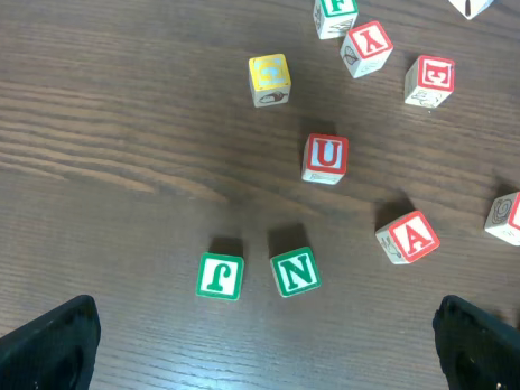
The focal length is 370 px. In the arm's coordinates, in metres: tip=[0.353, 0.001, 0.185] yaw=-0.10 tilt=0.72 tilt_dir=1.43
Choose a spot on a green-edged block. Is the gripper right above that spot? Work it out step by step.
Green-edged block: pixel (295, 268)
Going straight down, the gripper lands at: (251, 298)
Offset right in the image ≈ 0.031 m
Offset up in the image ≈ 0.022 m
Image right, in the arm's axes = (cos(yaw), sin(yaw)) = (cos(-0.10), sin(-0.10)) = (0.995, -0.100)
Image up, in the arm's axes = (-sin(yaw), cos(yaw)) = (0.100, 0.995)
Move = offset right * image right + offset up * image up = 0.031 * (0.995, -0.100) + 0.022 * (0.100, 0.995) = (0.033, 0.019) m
Goal = tip + move = (0.353, 0.001) + (0.033, 0.019) = (0.386, 0.020) m
Distance to move = sqrt(0.033^2 + 0.019^2) = 0.038 m
Lined up (within 0.02 m)? 0.038 >= 0.02, so no
